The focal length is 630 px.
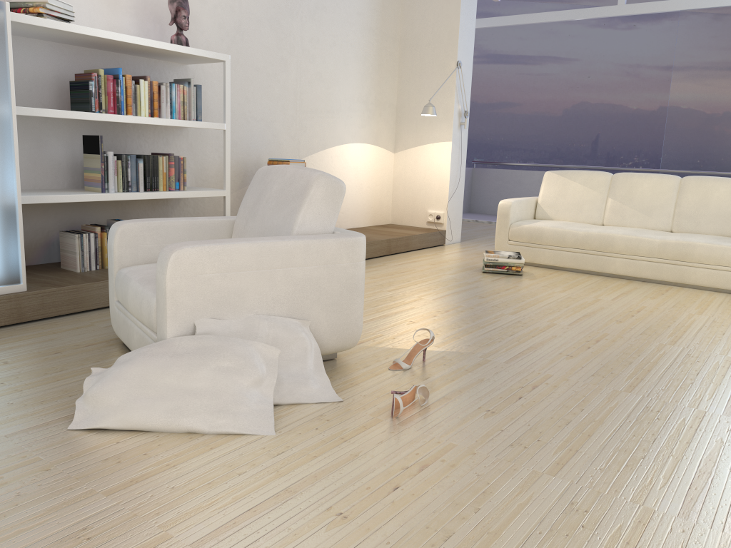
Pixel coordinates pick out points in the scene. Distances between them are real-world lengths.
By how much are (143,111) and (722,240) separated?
430 centimetres

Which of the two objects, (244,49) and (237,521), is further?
(244,49)

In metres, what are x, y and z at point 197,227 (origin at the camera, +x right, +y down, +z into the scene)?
(-0.82, -0.22, 3.09)

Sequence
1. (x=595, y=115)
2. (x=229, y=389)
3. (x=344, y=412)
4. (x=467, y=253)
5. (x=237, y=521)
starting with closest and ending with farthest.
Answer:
(x=237, y=521), (x=229, y=389), (x=344, y=412), (x=467, y=253), (x=595, y=115)

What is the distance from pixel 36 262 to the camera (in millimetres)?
3946

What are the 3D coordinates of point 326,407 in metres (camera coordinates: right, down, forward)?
(-0.14, 0.49, 2.34)

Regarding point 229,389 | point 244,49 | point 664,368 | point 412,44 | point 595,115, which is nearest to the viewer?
point 229,389

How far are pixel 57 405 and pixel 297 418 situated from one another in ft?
2.81

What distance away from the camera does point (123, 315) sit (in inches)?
111

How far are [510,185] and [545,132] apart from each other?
3.48 meters

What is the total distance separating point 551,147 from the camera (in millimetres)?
13052

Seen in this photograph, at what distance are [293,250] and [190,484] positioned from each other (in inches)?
41.0

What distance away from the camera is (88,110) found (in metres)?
3.67

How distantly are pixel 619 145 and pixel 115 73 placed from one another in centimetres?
1161

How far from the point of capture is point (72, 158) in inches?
159

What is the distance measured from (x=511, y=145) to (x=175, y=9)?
9782mm

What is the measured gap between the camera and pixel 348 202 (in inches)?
254

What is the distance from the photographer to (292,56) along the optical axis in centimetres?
551

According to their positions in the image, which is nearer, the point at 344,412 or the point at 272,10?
the point at 344,412

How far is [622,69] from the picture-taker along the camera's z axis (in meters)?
12.9

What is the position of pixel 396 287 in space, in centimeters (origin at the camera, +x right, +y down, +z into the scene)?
(22, 10, 449)

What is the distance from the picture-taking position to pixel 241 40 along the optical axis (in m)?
5.02

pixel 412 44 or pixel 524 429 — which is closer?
pixel 524 429
